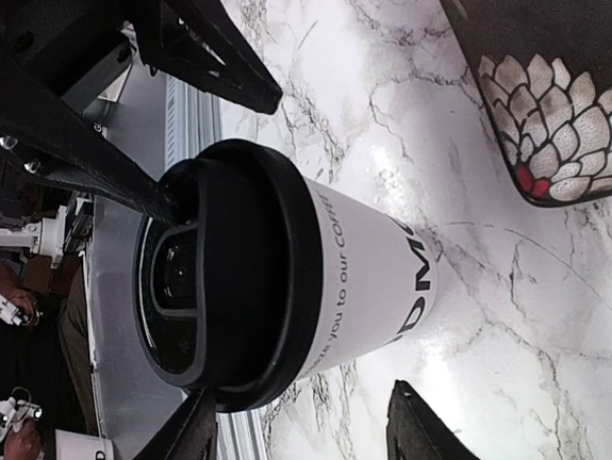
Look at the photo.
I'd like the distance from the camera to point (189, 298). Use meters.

Around 0.106 m

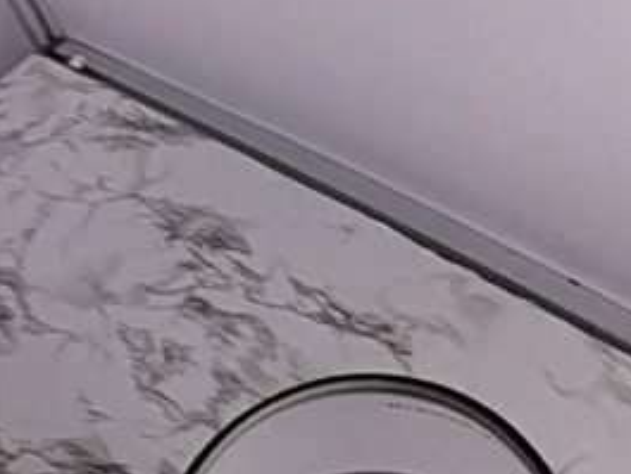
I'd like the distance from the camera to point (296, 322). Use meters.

Around 0.501 m

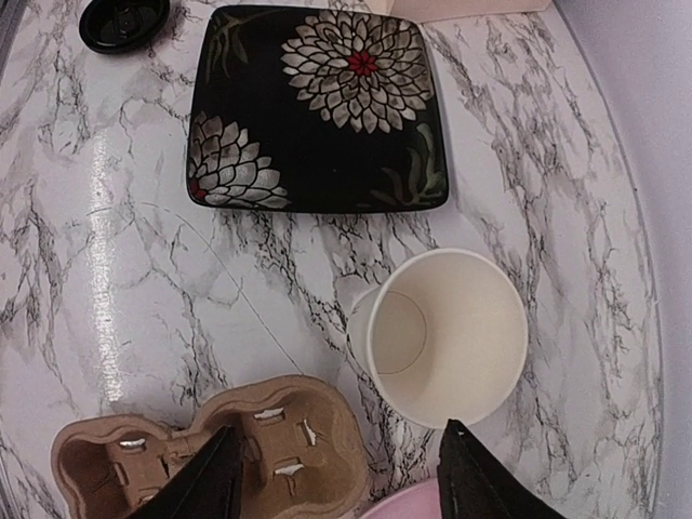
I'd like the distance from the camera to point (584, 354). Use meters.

Around 0.307 m

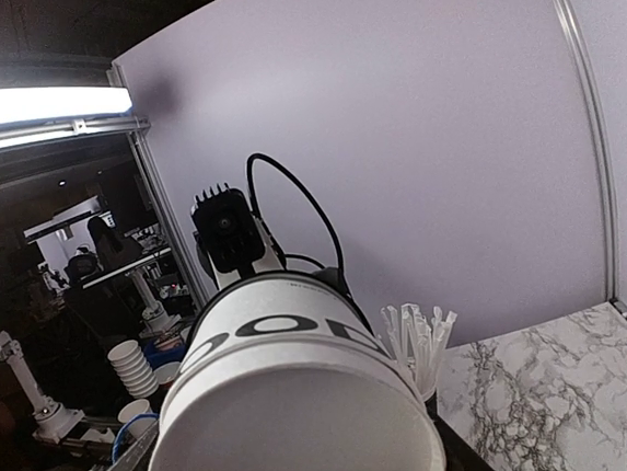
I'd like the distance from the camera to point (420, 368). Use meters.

Around 0.560 m

